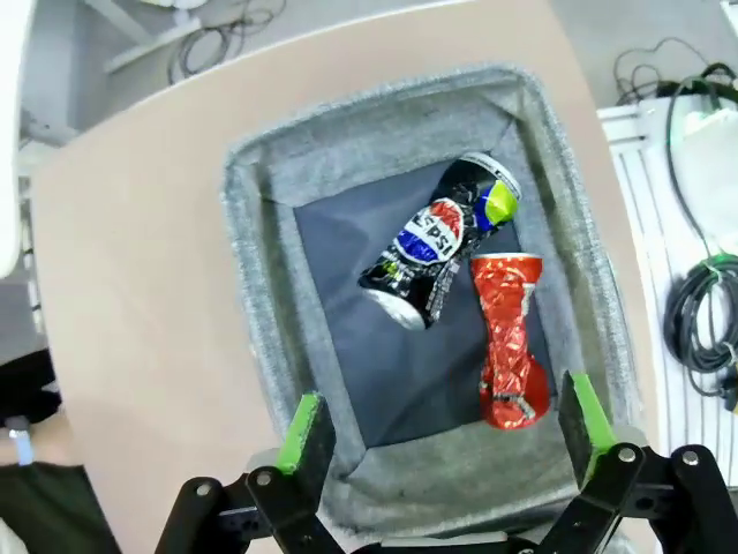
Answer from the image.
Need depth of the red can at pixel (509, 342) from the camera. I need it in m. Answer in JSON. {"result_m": 0.278}
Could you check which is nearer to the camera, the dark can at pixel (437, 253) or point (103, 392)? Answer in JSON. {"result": "dark can at pixel (437, 253)"}
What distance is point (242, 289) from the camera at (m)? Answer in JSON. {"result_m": 0.259}
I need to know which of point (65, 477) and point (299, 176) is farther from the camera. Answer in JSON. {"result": "point (65, 477)"}
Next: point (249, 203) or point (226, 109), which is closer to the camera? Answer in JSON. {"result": "point (249, 203)"}
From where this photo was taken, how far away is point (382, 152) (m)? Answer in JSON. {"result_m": 0.313}
